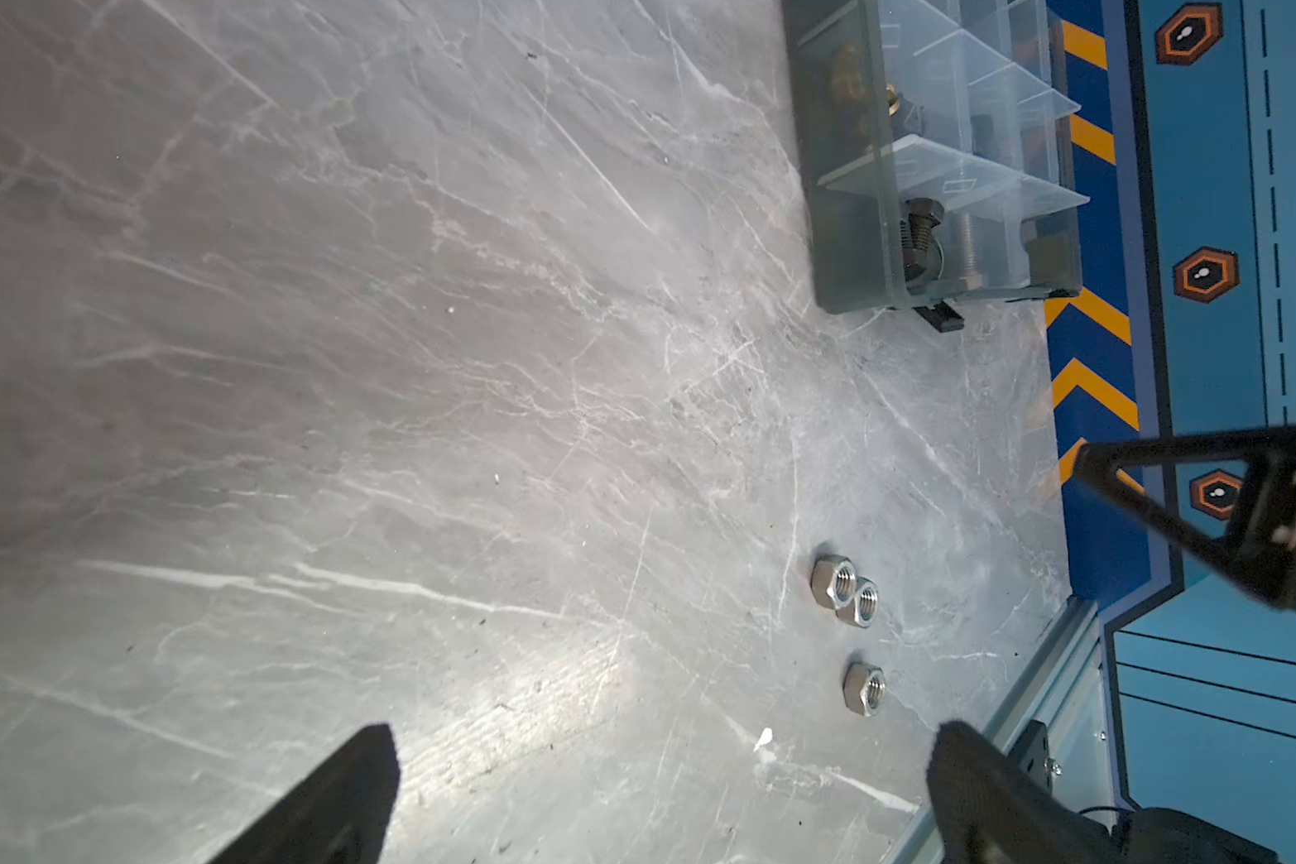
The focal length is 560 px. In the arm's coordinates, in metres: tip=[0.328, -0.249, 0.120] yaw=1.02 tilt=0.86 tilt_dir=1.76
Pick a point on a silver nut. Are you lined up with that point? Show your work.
Silver nut: pixel (832, 570)
Where the gripper would land, going straight down: (456, 632)
Error right in the image ≈ 0.185 m
Error up in the image ≈ 0.000 m
Image right, in the arm's axes = (cos(yaw), sin(yaw)) = (cos(1.02), sin(1.02)) = (0.523, 0.852)
Image up, in the arm's axes = (-sin(yaw), cos(yaw)) = (-0.852, 0.523)
Move = error right * image right + error up * image up = 0.185 * (0.523, 0.852) + 0.000 * (-0.852, 0.523) = (0.097, 0.158) m
New position = tip + move = (0.328, -0.249) + (0.097, 0.158) = (0.425, -0.091) m
Length of the move = sqrt(0.097^2 + 0.158^2) = 0.185 m
Lined up (within 0.02 m)? 0.185 >= 0.02, so no
